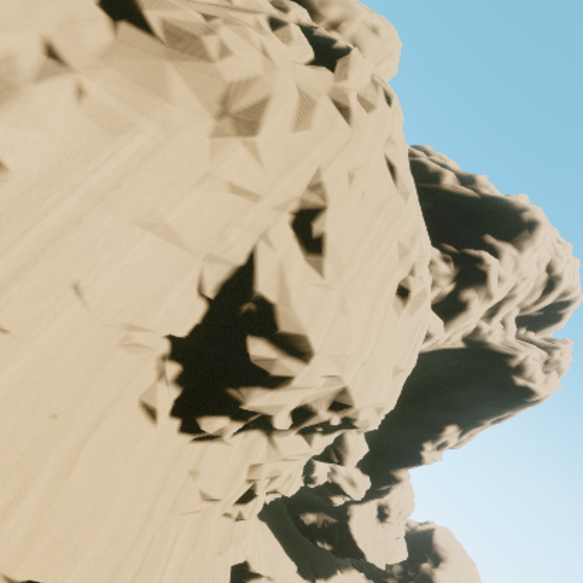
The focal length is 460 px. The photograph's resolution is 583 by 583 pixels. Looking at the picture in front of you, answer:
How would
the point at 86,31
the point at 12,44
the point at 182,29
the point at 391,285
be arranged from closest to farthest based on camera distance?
the point at 12,44, the point at 86,31, the point at 182,29, the point at 391,285

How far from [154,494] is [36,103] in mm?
8114

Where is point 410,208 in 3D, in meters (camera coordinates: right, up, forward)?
(4.15, 2.79, 15.91)

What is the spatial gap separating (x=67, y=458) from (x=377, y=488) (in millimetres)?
44674

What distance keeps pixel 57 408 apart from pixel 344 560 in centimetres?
6926

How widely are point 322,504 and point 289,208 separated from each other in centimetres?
4551

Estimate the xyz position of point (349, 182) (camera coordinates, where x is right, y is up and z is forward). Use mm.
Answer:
(1641, 2938, 12902)

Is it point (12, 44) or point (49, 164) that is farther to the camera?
point (12, 44)

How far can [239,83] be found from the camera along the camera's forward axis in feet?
35.2

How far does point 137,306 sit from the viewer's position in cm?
931

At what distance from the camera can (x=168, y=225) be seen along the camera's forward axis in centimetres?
903

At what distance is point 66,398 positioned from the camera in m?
8.18

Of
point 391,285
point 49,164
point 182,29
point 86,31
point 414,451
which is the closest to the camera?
point 49,164

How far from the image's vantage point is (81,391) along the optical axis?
8.67m

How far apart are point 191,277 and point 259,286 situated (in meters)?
1.72

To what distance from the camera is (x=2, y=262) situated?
680 cm

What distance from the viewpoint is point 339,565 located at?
6576cm

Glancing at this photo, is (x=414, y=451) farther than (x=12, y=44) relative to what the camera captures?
Yes

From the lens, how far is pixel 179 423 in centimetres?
1117

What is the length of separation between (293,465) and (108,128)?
1178 cm

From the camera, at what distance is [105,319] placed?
8838 mm

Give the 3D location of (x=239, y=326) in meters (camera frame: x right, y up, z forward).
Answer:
(-1.26, -0.92, 11.42)

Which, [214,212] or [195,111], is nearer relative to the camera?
[195,111]
